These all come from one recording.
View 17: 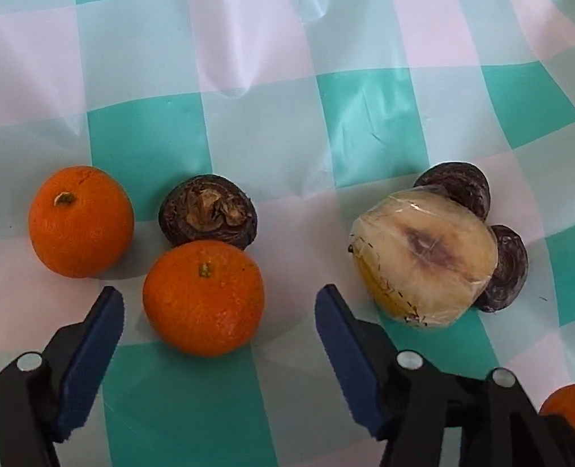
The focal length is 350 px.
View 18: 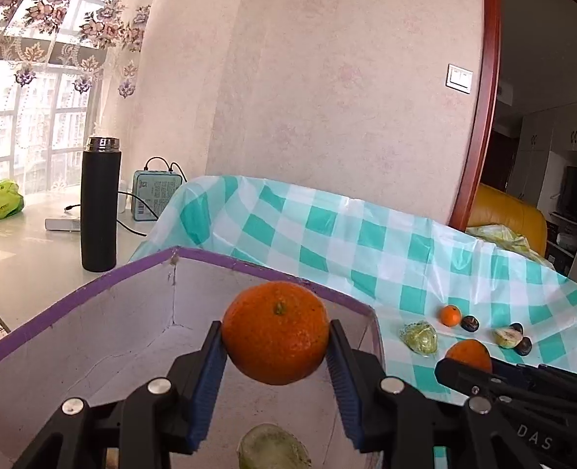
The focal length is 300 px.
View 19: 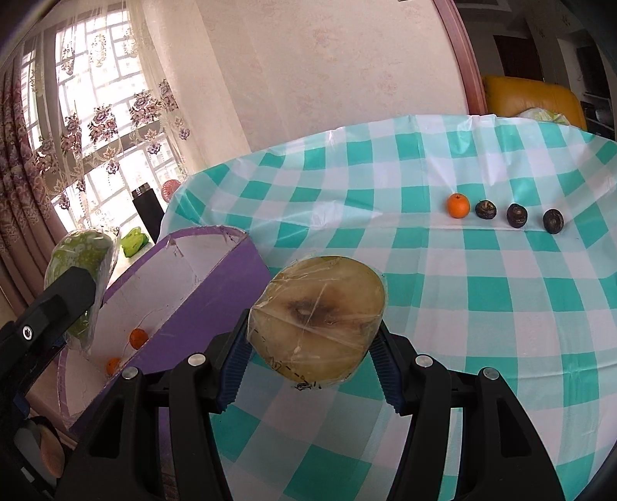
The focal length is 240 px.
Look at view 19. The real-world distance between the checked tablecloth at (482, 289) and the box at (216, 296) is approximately 292 mm.
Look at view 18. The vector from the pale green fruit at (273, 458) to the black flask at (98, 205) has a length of 418 mm.
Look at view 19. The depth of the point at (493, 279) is 227 mm.
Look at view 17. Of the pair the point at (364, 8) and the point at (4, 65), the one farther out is the point at (364, 8).
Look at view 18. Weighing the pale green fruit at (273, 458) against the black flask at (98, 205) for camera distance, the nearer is the pale green fruit.
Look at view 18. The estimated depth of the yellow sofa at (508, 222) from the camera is 1365 mm.
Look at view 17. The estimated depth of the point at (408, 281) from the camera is 128 mm.
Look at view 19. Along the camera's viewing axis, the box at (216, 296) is 212 mm out.
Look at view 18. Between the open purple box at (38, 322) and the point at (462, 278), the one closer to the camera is the open purple box at (38, 322).
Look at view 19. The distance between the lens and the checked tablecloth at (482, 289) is 223 mm.
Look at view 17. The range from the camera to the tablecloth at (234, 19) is 144 mm.
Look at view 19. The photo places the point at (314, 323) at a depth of 96 mm.
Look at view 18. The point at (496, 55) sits 729 mm from the camera.
